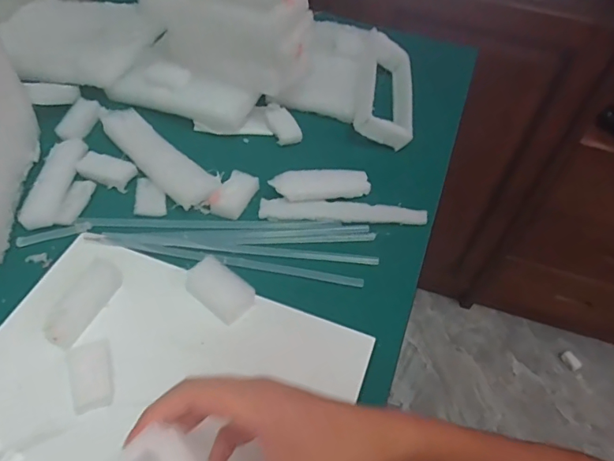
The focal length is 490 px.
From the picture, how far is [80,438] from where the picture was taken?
0.36 meters

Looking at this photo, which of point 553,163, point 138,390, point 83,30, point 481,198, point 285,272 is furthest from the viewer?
point 481,198

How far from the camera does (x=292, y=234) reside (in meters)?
0.50

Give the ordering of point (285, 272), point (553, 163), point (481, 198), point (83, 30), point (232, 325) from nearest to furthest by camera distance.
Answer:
point (232, 325) < point (285, 272) < point (83, 30) < point (553, 163) < point (481, 198)

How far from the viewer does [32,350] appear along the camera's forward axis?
39.4 cm

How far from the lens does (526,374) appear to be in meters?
1.24

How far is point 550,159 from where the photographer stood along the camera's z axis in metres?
0.95

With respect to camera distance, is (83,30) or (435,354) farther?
(435,354)

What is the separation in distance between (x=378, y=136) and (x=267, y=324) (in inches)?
10.69

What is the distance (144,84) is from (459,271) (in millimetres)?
959

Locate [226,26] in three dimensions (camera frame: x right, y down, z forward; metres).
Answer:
(-0.089, -0.224, 0.536)

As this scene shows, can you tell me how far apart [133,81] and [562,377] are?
1.20m

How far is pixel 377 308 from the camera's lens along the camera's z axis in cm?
45.4

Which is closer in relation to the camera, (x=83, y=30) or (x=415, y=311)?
(x=83, y=30)

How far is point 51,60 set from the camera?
0.61 m

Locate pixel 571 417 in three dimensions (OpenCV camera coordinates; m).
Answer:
(0.629, 0.444, 1.161)

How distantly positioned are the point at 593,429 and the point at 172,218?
1.13m

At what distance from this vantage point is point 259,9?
1.701ft

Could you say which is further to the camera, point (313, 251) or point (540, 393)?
point (540, 393)

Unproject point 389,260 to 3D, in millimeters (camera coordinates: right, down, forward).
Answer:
(82, 30, 486)

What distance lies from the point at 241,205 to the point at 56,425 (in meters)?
0.26

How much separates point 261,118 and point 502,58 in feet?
1.66

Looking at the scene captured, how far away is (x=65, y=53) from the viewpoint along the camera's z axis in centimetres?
62.5
